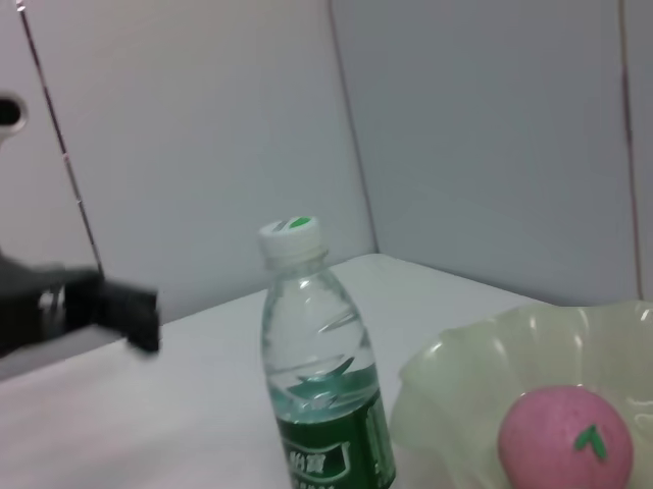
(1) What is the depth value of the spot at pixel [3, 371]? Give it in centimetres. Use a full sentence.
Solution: Measured from the camera, the spot at pixel [3, 371] is 71.8 cm away.
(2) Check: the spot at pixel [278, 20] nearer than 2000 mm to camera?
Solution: yes
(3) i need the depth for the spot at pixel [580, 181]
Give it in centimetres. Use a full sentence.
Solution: From the lens, the spot at pixel [580, 181] is about 52.3 cm away.
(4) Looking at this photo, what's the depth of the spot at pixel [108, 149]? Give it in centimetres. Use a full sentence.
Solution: The spot at pixel [108, 149] appears at a camera distance of 73.4 cm.
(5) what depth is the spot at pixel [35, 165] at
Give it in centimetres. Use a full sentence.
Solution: The depth of the spot at pixel [35, 165] is 70.8 cm.
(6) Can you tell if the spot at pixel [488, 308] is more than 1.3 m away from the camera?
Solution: no
